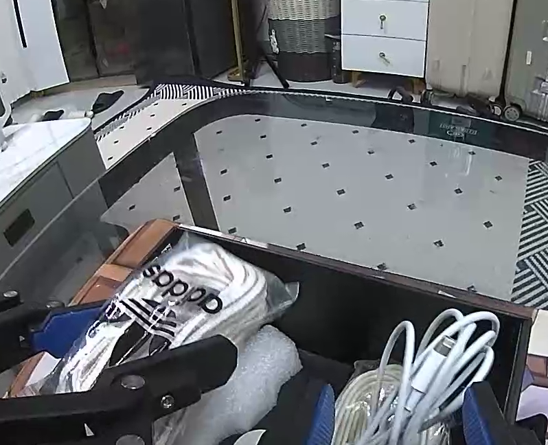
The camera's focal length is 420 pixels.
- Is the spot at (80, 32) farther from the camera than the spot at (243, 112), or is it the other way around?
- the spot at (80, 32)
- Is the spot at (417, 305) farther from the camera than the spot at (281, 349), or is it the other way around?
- the spot at (281, 349)
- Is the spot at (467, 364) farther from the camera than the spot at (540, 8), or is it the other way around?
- the spot at (540, 8)
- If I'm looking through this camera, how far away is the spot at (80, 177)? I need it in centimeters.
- approximately 88.6 cm
